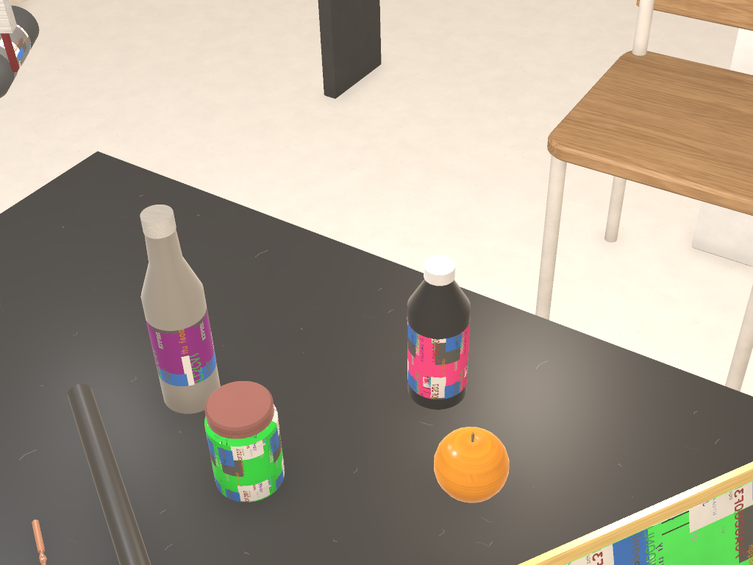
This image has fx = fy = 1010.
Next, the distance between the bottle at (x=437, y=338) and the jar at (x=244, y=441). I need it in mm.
About 212mm

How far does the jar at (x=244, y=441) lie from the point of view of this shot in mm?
About 895mm

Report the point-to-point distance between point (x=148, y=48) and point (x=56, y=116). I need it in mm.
About 442mm

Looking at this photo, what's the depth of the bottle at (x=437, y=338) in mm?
About 974mm

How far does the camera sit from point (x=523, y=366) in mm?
About 1082mm

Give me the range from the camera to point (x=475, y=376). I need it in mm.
About 1073mm

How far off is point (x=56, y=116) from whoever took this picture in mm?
About 2776mm

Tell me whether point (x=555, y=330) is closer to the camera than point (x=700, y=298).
Yes

